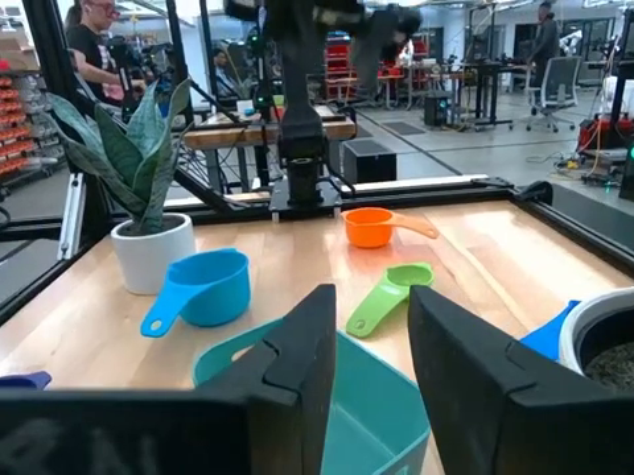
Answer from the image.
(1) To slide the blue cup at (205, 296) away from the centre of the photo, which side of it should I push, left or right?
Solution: right
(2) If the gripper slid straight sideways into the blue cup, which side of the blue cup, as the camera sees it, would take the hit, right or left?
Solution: right
